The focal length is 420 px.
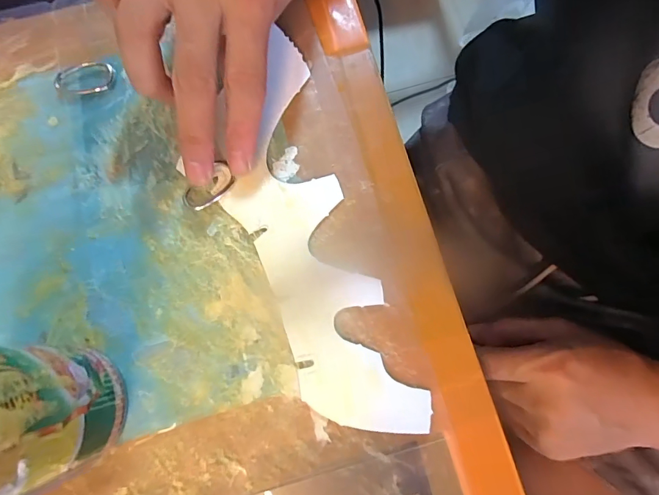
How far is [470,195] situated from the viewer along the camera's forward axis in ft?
1.32

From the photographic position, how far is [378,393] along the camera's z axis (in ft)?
0.70

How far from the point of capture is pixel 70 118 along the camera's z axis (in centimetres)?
24.7

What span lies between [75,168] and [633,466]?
16.42 inches

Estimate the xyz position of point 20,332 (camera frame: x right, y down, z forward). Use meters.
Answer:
(-0.167, 0.046, 0.225)

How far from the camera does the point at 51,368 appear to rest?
0.556ft

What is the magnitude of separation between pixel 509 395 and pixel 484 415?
70 millimetres

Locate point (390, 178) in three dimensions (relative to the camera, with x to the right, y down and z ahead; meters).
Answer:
(0.035, -0.040, 0.241)

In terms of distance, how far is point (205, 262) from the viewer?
0.23m

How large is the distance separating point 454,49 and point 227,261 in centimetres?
110.0

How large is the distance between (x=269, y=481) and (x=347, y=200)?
0.15m

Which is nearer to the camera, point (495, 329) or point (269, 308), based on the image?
point (269, 308)

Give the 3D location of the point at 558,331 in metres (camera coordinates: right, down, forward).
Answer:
(0.156, 0.057, 0.285)

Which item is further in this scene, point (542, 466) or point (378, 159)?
point (542, 466)

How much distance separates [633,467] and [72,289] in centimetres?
38.6

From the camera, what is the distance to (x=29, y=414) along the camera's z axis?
0.480ft

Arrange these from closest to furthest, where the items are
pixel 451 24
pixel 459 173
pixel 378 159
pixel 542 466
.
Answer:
pixel 378 159, pixel 542 466, pixel 459 173, pixel 451 24

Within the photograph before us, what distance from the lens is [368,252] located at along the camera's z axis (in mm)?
229

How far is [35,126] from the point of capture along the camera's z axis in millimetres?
246

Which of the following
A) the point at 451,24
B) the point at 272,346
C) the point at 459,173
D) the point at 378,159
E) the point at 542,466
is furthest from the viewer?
the point at 451,24

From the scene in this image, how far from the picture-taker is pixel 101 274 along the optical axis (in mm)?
229

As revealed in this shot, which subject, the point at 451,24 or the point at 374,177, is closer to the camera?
the point at 374,177

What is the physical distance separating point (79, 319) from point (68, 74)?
145 mm
